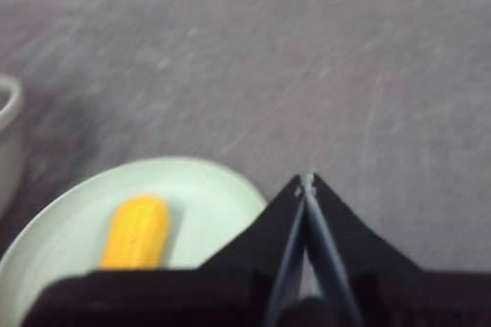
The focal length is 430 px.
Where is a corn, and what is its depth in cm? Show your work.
Position in the image: (136, 230)
Opposite edges: (109, 227), (166, 242)
Size in the image = sqrt((166 - 109)**2 + (242 - 227)**2) = 59 px
Real size ~ 4.4 cm
Distance = focal length * real size / size in the image = 430 * 4.4 / 59 = 32.1 cm
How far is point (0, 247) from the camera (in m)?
0.353
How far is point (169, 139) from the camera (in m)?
0.457
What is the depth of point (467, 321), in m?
0.053
